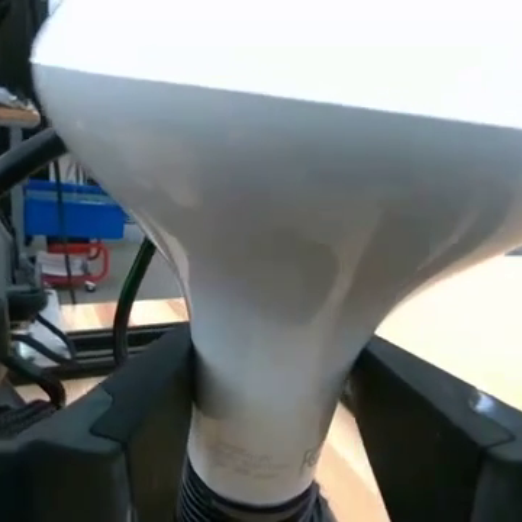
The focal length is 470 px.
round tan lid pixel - Not in view.
bulb in view - Y.
